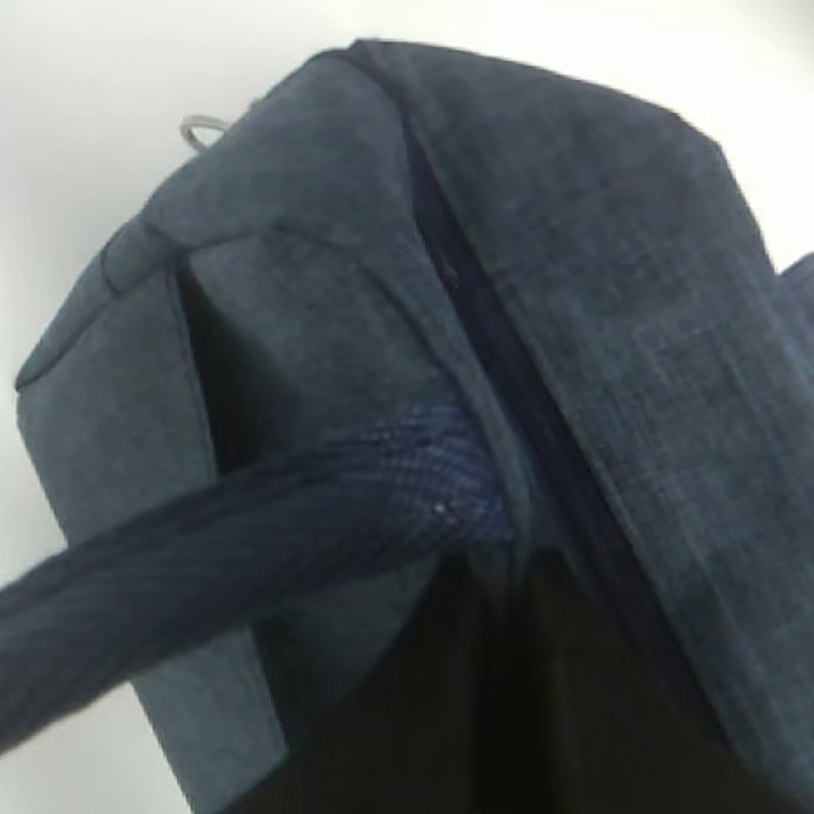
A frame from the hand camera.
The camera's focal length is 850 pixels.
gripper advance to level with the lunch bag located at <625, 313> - 1.9 cm
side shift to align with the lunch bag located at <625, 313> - 1.8 cm to the right
